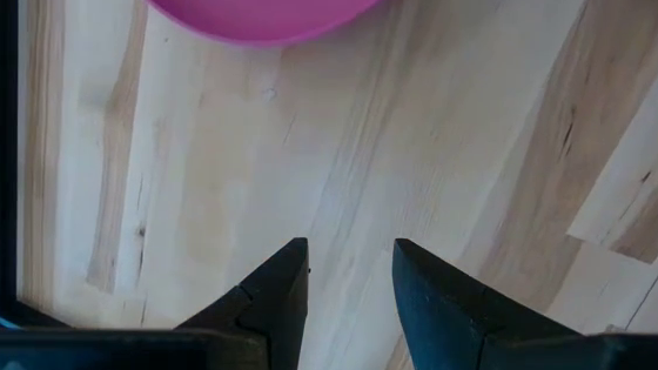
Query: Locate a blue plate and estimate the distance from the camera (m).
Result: No blue plate in view, so I can't say.
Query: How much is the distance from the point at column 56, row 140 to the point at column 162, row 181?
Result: Best guess: 0.088 metres.
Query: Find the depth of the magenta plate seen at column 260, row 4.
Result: Looks like 0.199 metres.
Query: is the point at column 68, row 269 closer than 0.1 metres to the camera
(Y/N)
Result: N.
